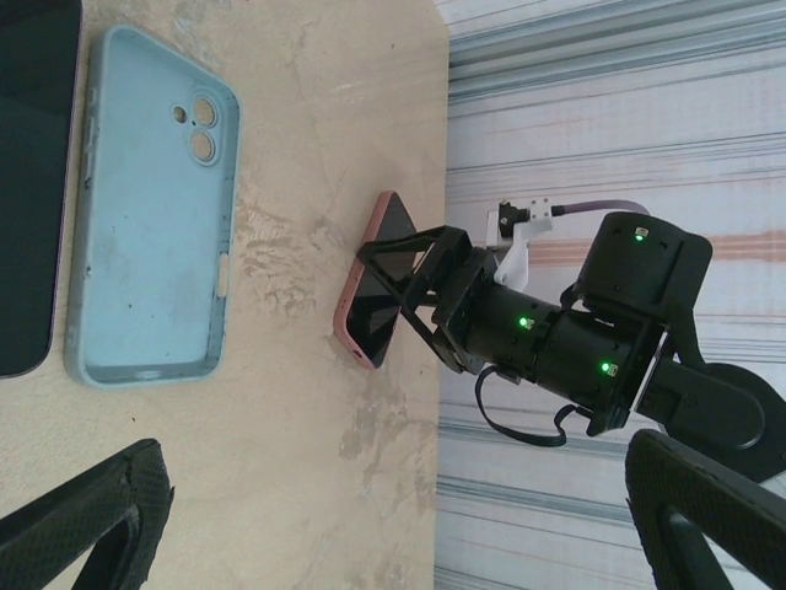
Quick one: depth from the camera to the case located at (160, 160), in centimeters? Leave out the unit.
21.8
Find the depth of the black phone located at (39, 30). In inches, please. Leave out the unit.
6.6
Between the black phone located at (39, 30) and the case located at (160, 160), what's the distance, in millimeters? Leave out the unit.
63
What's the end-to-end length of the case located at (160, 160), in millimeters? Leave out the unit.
151
